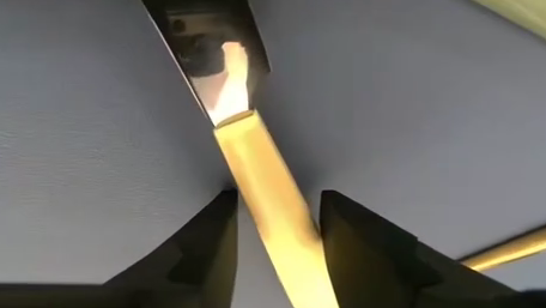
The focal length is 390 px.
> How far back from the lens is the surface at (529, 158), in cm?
13.7
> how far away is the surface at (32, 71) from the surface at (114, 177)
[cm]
3.3
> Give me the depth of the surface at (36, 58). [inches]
2.8
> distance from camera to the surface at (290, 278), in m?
0.109
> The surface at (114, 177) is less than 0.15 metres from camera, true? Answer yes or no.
Yes.
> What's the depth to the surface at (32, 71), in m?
0.073
